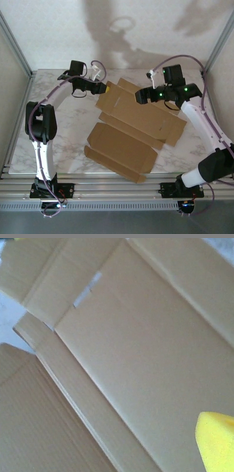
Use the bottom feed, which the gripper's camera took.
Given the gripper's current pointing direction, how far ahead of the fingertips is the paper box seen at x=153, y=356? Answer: approximately 6.3in
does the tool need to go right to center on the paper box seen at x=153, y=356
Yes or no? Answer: yes
